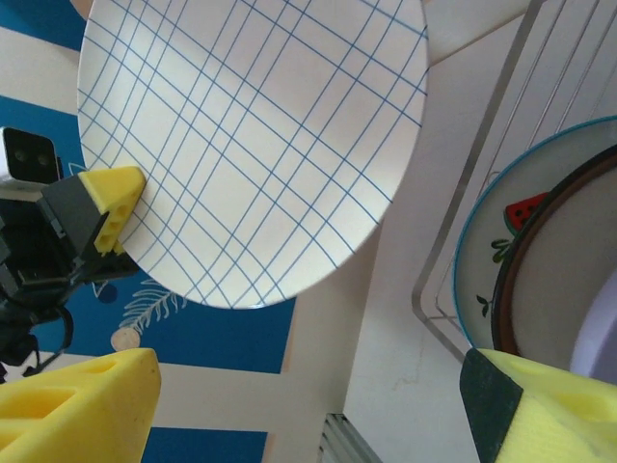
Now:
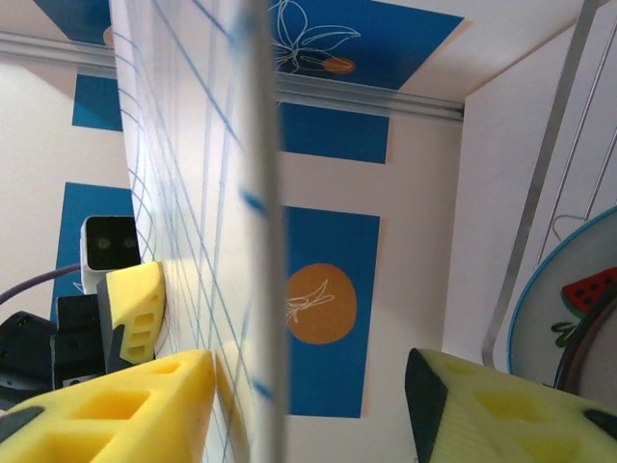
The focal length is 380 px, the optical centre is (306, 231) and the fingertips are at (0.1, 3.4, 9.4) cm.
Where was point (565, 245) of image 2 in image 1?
[509, 169]
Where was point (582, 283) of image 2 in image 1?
[521, 204]
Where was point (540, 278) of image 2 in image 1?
[483, 205]
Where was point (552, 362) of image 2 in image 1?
[491, 276]
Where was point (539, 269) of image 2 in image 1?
[483, 195]
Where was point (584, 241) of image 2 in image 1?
[526, 166]
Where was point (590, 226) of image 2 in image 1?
[533, 150]
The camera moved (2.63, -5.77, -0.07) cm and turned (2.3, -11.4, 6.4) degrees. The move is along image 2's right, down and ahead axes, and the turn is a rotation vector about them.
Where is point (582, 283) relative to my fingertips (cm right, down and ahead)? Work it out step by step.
In image 1: (521, 204)
Lens distortion: small
Without the rotation = (521, 204) rotated by (-2.3, 11.4, -6.4) degrees = (629, 185)
Shift in y = 185 - 283 = -98 px
Pixels from centre = 185 - 231 = -46 px
Depth = (focal length × move down - pixels from centre × move ahead) / shift = (380 × (-5.77) - (-46) × (-0.07)) / (-98) = (-2192.6 - 3.22) / (-98) = -2195.82 / (-98) = 22.4 cm
Right of the camera ≈ 16.5 cm
Down from the camera ≈ 3.1 cm
From the fingertips = (right, down, depth) - fingertips = (16.5, 3.1, 22.4) - (0.1, 3.4, 9.4) = (16.4, -0.3, 13.0) cm
Would the fingertips close on that exact spot? no
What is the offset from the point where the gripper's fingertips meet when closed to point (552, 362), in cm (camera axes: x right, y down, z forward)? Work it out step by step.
In image 1: (491, 276)
Lens distortion: small
Without the rotation = (491, 276) rotated by (-2.3, 11.4, -6.4) degrees = (603, 270)
Shift in y = 270 - 362 = -92 px
Pixels from centre = 270 - 231 = 39 px
Depth = (focal length × move down - pixels from centre × move ahead) / shift = (380 × (-5.77) - 39 × (-0.07)) / (-92) = (-2192.6 - (-2.73)) / (-92) = -2189.87 / (-92) = 23.8 cm
Right of the camera ≈ 15.6 cm
Down from the camera ≈ 8.3 cm
From the fingertips = (right, down, depth) - fingertips = (15.6, 8.3, 23.8) - (0.1, 3.4, 9.4) = (15.5, 4.9, 14.4) cm
Would the fingertips close on that exact spot? no
